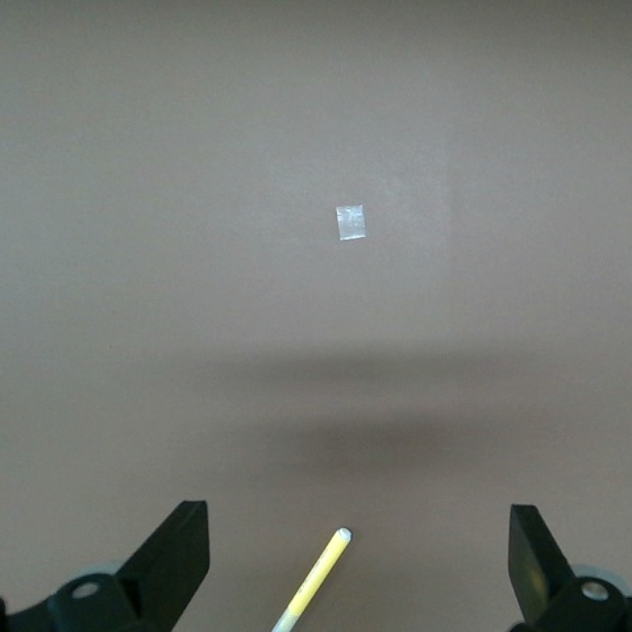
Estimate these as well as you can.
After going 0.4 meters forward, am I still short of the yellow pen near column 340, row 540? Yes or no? No.
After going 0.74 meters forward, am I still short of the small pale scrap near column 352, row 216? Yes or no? No.
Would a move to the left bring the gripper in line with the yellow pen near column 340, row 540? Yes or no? Yes.
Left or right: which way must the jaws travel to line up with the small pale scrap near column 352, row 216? Hmm, left.
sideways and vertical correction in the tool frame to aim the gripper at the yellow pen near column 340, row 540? The sideways and vertical offset from the gripper's axis to the yellow pen near column 340, row 540 is 0.041 meters to the left and 0.177 meters down.
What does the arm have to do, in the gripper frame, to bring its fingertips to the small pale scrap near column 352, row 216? The gripper should go 0.027 meters to the left, 0.131 meters up and 0.315 meters forward.
